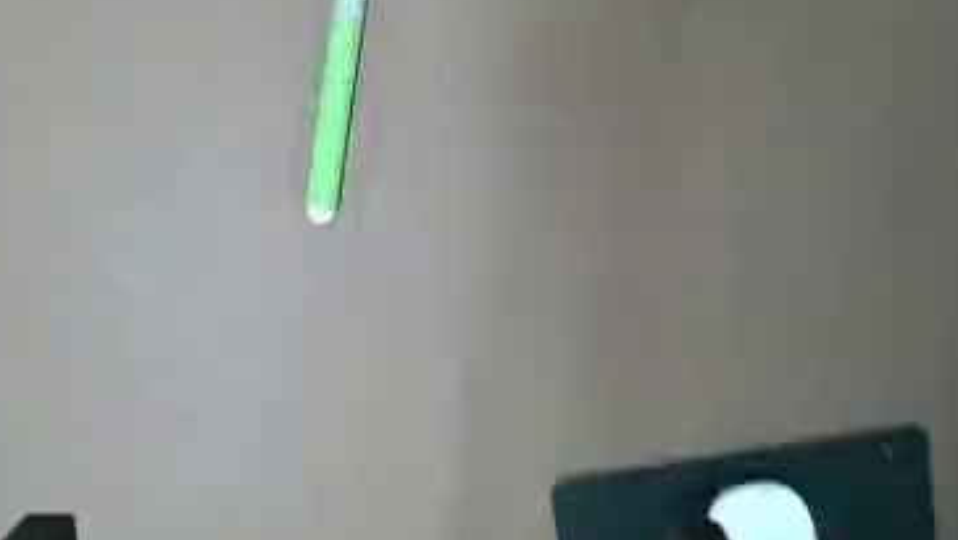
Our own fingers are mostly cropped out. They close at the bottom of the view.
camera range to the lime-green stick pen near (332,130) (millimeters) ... 521
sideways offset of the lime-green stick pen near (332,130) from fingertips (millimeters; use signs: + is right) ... -49
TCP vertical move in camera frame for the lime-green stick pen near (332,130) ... up
